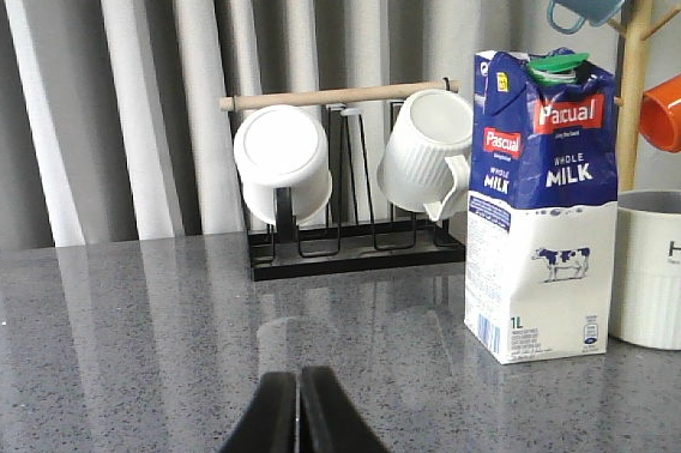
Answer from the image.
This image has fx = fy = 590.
How long would the milk be if I held it up to a ruler?
(A) 19 cm
(B) 30 cm
Answer:
A
Would you say the milk is wider than 5 cm?
(A) No
(B) Yes
Answer:
B
How far does the camera sit from the milk?
(A) 11 cm
(B) 35 cm
(C) 7 cm
(D) 20 cm
Answer:
B
